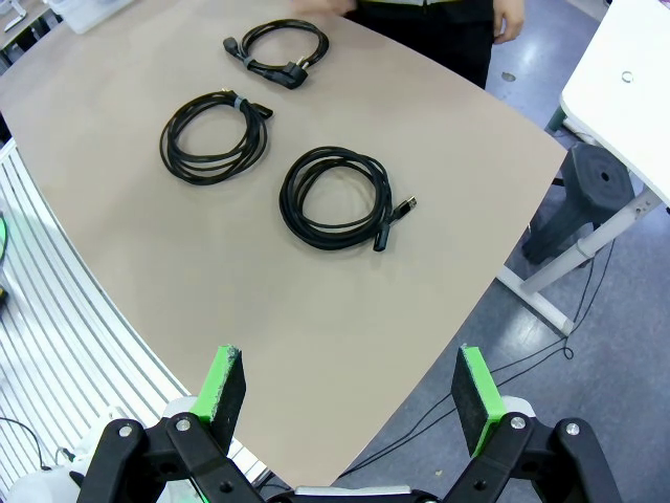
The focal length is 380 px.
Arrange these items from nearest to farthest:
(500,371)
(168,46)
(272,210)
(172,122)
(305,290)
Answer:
(305,290) → (272,210) → (172,122) → (168,46) → (500,371)

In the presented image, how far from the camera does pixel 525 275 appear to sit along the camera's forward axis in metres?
1.377

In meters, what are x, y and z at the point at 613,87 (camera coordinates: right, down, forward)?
(0.569, -0.355, 0.564)

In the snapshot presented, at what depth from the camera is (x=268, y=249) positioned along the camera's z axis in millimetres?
439

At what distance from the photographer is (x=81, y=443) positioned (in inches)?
18.51

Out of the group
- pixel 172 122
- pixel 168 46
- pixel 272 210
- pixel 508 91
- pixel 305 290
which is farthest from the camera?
pixel 508 91

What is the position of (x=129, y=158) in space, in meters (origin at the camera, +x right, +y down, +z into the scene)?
(-0.313, -0.153, 0.493)

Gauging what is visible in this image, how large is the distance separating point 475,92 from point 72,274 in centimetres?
77.2

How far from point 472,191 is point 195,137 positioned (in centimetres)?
39.4

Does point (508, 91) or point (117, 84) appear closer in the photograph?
point (117, 84)

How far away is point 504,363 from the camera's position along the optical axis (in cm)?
124.5

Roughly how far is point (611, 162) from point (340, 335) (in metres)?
1.236

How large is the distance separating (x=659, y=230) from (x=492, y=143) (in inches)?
66.74

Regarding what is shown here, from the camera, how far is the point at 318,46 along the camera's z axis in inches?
21.51

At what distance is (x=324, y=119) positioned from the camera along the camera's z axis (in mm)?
506

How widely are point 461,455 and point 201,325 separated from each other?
1.110 m

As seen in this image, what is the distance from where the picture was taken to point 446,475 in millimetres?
1115

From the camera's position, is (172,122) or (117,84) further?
(117,84)

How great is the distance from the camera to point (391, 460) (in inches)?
44.97

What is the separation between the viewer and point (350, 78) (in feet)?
1.760

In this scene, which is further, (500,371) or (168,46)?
(500,371)

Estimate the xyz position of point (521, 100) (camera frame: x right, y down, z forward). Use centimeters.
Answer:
(95.9, -83.2, 167.3)

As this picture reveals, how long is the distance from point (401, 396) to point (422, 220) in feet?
0.685
